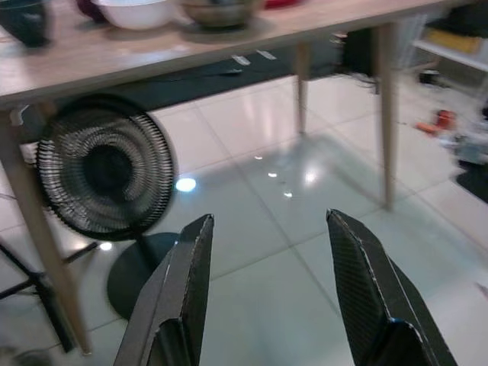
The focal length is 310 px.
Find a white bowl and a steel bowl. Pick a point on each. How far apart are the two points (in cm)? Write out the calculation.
White bowl: pixel (130, 14), depth ≈ 53.4 cm
Steel bowl: pixel (209, 13), depth ≈ 50.0 cm
Difference across the image ≈ 14.1 cm
Depth difference = 53.4 - 50.0 = 3.4 cm
Straight-line distance = √(difference across the image² + depth difference²) = √(14.1² + 3.4²) = 14.5 cm
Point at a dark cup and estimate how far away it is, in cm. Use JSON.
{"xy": [24, 19], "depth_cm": 49.3}
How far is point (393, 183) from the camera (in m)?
1.006
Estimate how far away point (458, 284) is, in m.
0.861
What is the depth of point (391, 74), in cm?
81.3
